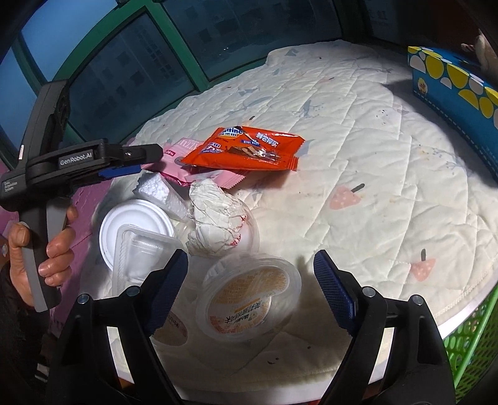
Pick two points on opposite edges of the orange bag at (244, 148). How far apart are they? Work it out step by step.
True size: about 11.0 cm
Edge pixels: (197, 146), (298, 151)
Size in the image = sqrt((298 - 197)^2 + (151 - 146)^2) = 101 px
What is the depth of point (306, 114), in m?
0.249
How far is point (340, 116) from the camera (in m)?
0.217
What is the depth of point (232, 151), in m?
0.181
